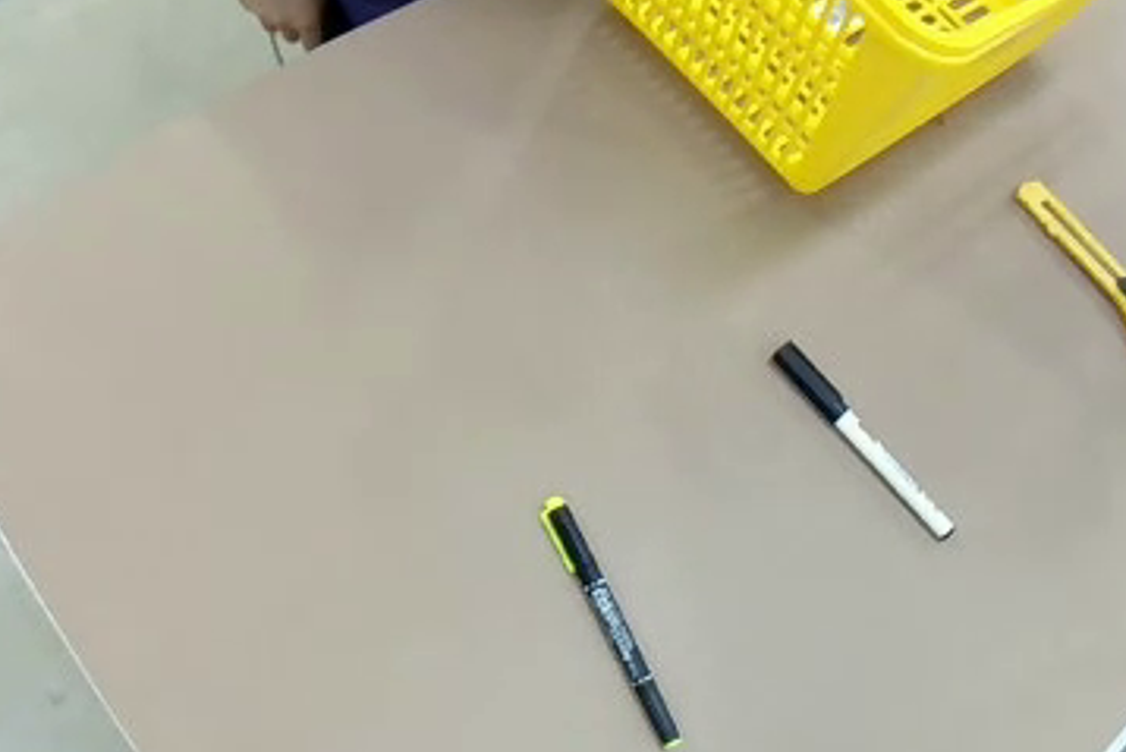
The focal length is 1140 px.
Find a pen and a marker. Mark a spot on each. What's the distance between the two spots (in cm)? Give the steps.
Pen: at (608, 621), depth: about 54.3 cm
Marker: at (866, 435), depth: about 59.4 cm
Offset across the image: about 17.2 cm
Depth offset = 59.4 - 54.3 = 5.1 cm
Straight-line distance = sqrt(offset across the image^2 + depth offset^2) = sqrt(17.2^2 + 5.1^2) = 17.9 cm
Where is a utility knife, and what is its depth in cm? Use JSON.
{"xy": [1096, 269], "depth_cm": 65.7}
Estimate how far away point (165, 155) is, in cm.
59.8
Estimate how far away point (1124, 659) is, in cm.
58.2
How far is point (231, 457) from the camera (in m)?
0.550
